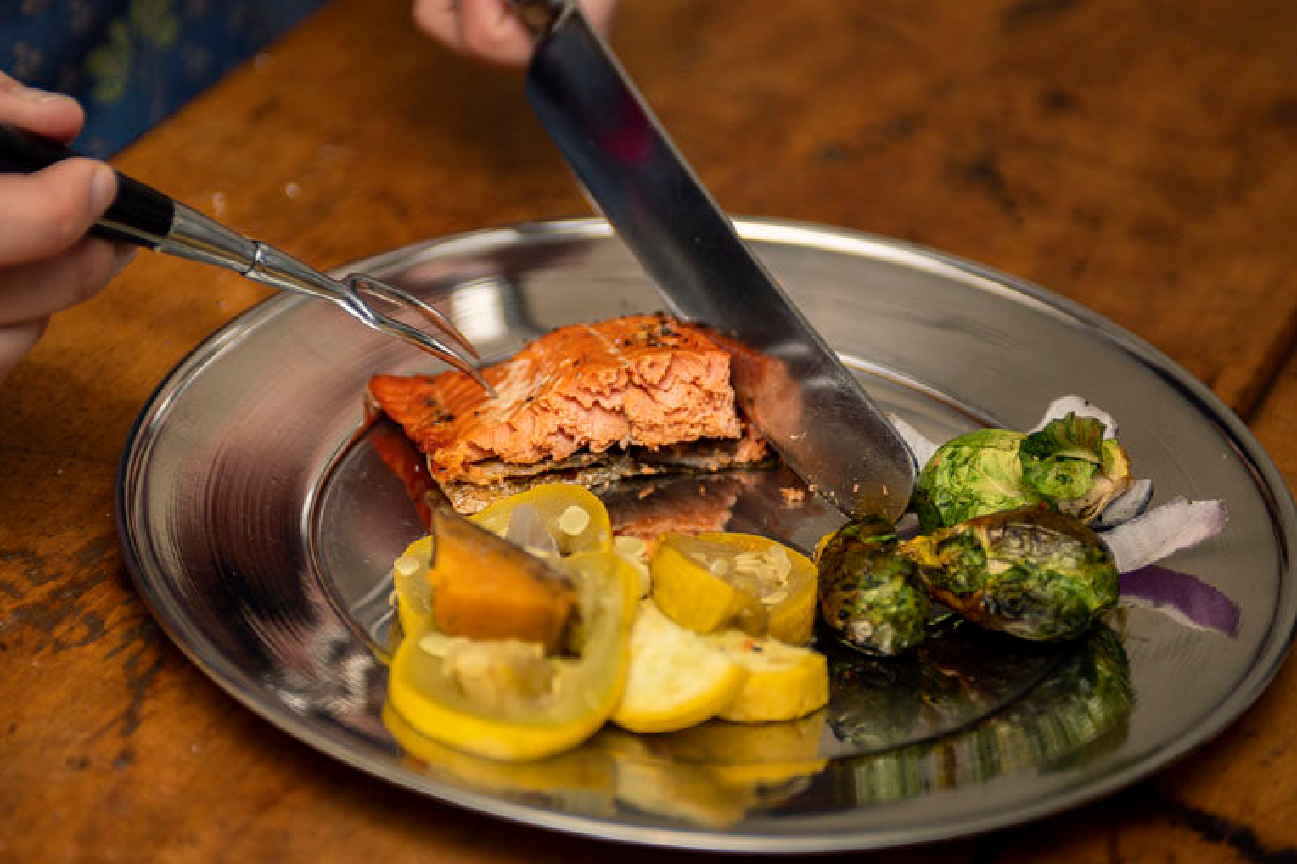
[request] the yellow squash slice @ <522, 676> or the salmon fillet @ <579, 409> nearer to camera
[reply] The yellow squash slice is the nearer one.
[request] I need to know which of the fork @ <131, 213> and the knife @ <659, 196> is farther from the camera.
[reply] The knife is deeper.
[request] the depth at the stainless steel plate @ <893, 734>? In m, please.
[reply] Its depth is about 0.565 metres.
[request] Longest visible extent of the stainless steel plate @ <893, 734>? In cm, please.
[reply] Roughly 29.8 centimetres.
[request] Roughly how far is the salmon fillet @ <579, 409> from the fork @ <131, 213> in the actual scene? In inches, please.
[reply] Close to 5.8 inches.
